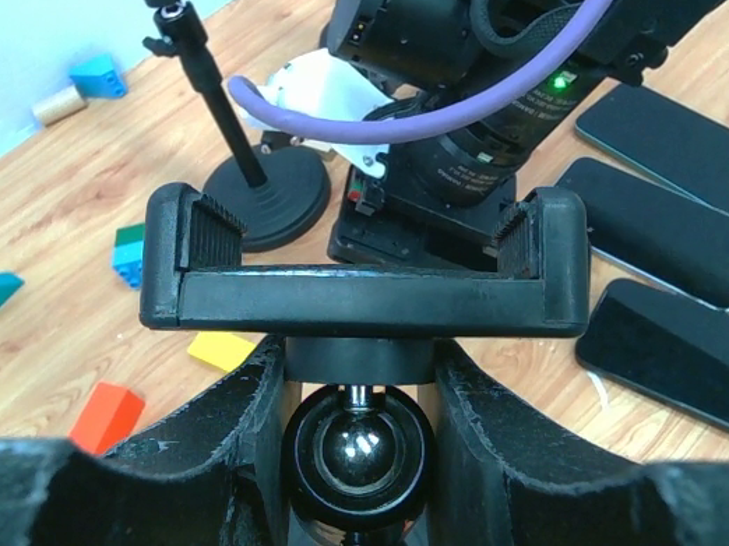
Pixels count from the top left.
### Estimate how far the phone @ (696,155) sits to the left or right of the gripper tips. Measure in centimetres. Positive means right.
24

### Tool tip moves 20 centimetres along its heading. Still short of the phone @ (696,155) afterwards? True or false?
True

